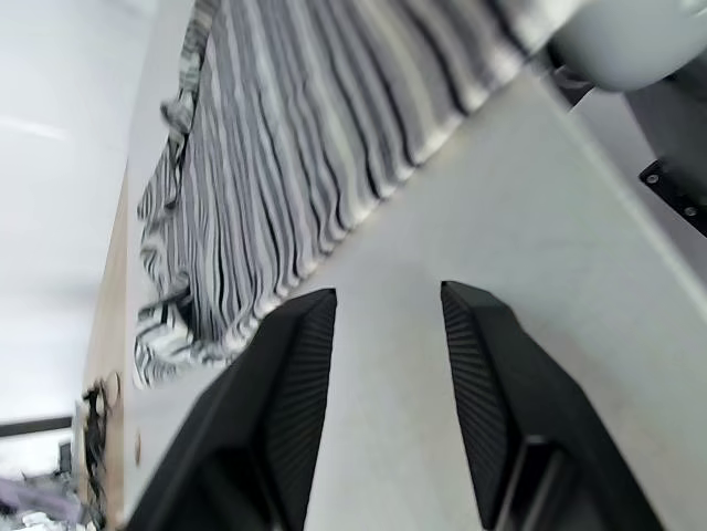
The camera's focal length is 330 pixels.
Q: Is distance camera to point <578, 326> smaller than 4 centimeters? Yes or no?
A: no
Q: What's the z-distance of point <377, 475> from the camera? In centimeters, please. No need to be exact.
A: 14
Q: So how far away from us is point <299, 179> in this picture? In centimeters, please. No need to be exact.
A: 18
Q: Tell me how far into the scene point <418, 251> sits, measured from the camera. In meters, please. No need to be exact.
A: 0.13
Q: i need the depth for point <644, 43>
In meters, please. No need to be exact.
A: 0.12
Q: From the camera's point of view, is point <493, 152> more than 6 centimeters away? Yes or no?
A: yes
